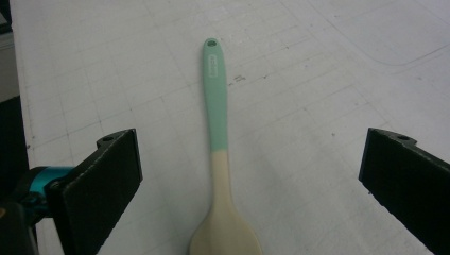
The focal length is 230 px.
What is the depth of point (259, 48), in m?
0.207
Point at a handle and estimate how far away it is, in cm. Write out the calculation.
Position in the image: (214, 77)
Edge pixels: (205, 95), (226, 94)
Apparent span = √((226 − 205)² + (95 − 94)²) = 21 px
True span ≈ 1.7 cm
Depth = focal length × true span ÷ apparent span = 230 × 1.7 ÷ 21 = 18.6 cm
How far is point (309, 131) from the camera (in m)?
0.169
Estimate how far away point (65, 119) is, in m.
0.172
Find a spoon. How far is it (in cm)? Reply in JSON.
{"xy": [224, 236], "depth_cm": 13.5}
